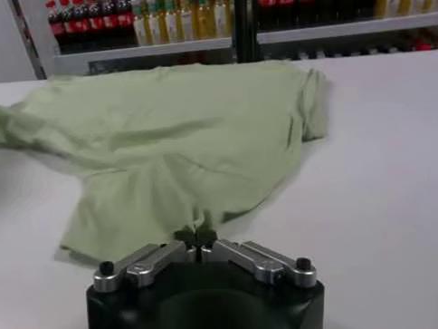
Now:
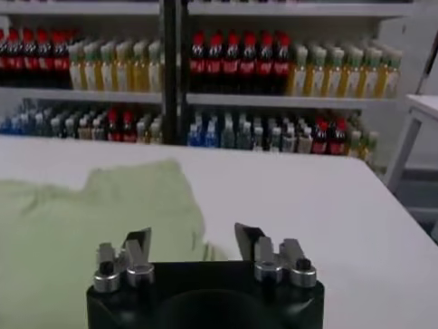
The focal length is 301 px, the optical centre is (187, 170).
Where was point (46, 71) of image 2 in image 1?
[111, 29]
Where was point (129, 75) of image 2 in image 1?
[194, 21]
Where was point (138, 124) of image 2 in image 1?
hidden
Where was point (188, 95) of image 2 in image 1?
[259, 34]
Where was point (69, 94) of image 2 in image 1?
[134, 51]
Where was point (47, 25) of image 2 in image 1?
out of view
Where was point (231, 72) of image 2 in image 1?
[307, 1]
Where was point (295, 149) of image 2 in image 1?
hidden
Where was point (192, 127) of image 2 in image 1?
hidden
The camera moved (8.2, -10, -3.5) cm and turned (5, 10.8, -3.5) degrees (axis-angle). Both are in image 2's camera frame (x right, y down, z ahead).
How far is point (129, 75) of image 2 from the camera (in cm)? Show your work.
Match in image 1: (194, 21)
Lens distortion: small
Without the rotation = (194, 21) rotated by (-5, -10.8, 3.5) degrees = (146, 50)
Parallax in y = 50 - 75 = -25 px
Pixels from centre = 50 - 170 = -120 px
Depth = (focal length * move down - pixels from centre * move ahead) / parallax = (301 * (-10) - (-120) * (-3.5)) / (-25) = (-3010 - 420) / (-25) = -3430 / (-25) = 137.2 cm
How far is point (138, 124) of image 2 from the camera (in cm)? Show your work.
Match in image 1: hidden, so can't triangulate
Depth: about 146.6 cm
